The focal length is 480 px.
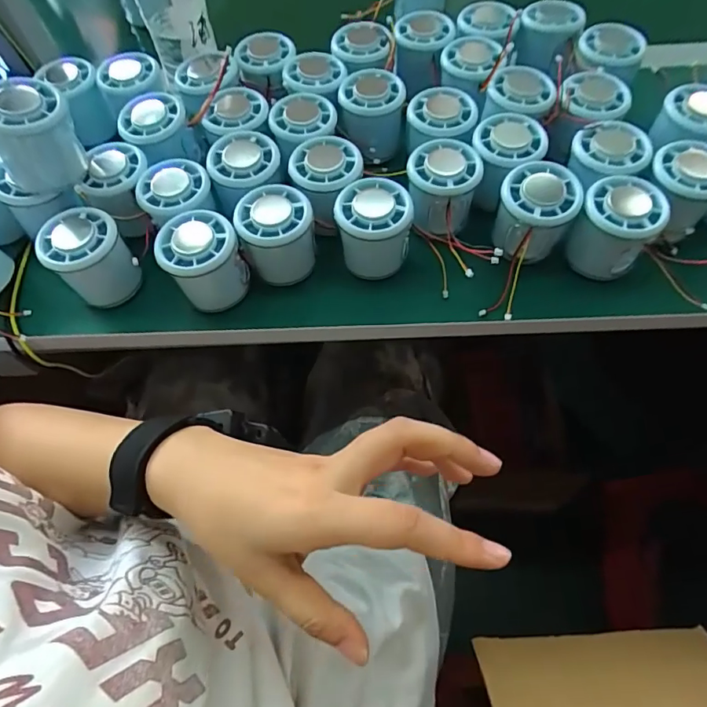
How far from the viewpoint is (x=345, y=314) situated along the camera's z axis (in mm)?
380

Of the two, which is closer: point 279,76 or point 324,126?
point 324,126

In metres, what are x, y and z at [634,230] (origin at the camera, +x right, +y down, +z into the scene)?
(0.196, -0.086, 0.336)

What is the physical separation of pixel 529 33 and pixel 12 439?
21.26 inches

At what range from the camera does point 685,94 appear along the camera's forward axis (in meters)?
0.392

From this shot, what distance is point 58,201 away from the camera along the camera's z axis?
368 millimetres

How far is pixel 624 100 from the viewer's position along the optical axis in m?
0.393

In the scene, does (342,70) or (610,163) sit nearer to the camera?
(610,163)

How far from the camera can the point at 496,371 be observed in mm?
833

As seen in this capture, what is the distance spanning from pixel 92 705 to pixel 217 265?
0.252 m

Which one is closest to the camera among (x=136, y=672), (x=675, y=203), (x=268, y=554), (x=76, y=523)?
(x=136, y=672)

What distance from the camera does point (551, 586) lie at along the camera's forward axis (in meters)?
0.944

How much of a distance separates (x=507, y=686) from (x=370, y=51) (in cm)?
53.0

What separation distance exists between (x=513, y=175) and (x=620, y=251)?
96 millimetres

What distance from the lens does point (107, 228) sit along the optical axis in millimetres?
355

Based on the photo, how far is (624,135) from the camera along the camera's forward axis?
1.231 feet

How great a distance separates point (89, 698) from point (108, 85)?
459 mm

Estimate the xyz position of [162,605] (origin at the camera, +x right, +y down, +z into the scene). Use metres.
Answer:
(-0.089, 0.118, 0.225)

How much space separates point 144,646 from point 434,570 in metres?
0.277

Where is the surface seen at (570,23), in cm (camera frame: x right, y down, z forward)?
(20.1, -30.5, 44.5)

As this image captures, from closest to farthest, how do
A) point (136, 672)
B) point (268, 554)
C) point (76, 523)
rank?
point (136, 672), point (268, 554), point (76, 523)

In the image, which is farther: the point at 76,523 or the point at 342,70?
the point at 342,70

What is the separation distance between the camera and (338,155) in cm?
37.2
